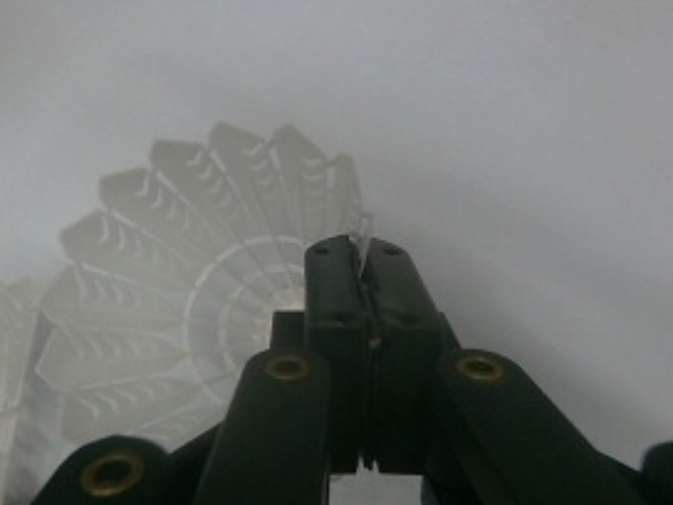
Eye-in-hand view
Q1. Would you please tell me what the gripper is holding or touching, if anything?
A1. The gripper is holding the edge of a white shuttlecock.

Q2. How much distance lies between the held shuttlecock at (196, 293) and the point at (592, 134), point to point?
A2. 0.145 m

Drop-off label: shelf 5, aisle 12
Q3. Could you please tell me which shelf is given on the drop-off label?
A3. Shelf 5

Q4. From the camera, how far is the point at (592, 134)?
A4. 0.193 m

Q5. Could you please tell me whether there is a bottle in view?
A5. No, there is no bottle in view.

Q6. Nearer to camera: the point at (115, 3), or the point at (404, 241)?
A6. the point at (404, 241)

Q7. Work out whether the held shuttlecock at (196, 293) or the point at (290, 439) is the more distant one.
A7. the held shuttlecock at (196, 293)

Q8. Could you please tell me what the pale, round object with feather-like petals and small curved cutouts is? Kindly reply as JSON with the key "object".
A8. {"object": "shuttlecock"}

